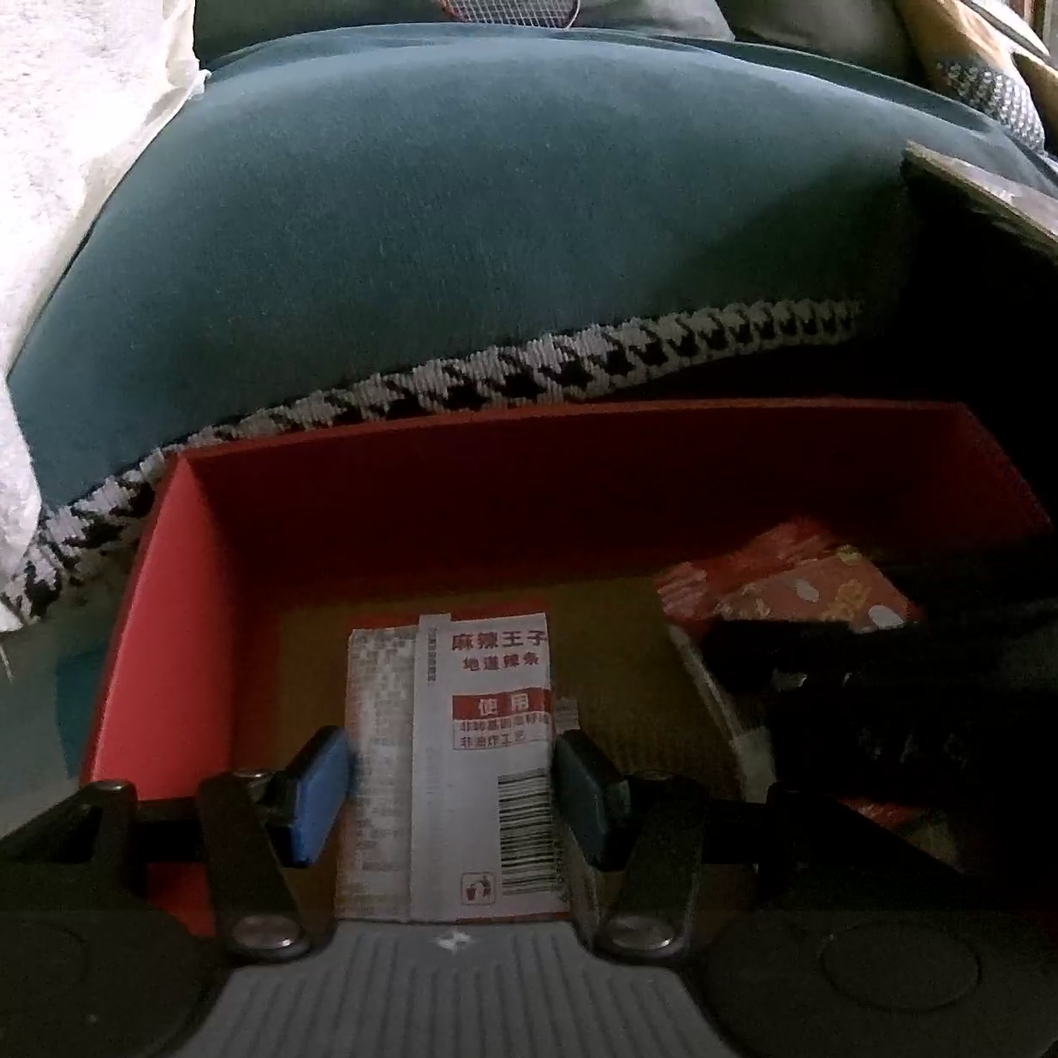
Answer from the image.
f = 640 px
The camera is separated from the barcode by 6 inches.
